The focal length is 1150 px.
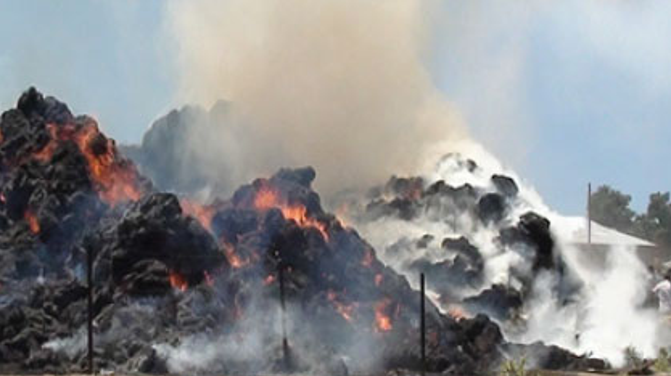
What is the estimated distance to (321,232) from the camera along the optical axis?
30.9 m

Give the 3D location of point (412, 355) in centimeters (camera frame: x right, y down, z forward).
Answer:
(174, 379, 2598)

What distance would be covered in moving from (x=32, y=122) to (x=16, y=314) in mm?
8833

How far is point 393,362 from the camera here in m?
26.2

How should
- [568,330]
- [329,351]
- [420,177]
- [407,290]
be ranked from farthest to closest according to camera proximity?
1. [420,177]
2. [568,330]
3. [407,290]
4. [329,351]

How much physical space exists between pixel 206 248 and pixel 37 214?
17.6 feet

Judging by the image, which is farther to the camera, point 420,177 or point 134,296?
point 420,177

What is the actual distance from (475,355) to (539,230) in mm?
15510

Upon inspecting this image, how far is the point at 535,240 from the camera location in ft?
138

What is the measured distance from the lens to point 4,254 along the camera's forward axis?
3070 centimetres

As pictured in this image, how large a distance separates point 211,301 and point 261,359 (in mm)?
2659

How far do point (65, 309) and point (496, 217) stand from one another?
2200cm

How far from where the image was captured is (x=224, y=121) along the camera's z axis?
49570 mm

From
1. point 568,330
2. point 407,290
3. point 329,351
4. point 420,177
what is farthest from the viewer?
point 420,177

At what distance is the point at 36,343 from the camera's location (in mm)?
26079

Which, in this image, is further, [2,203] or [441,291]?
[441,291]

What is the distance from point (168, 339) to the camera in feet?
84.8

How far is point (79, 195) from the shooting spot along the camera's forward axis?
3162cm

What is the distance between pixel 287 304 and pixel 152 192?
7.17 m

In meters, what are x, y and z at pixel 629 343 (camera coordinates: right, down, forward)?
(8.36, 4.41, 32.98)

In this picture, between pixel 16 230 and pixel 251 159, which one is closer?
pixel 16 230

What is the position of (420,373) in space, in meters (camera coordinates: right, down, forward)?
(1.79, 3.89, 24.11)

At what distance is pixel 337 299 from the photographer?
2888 centimetres
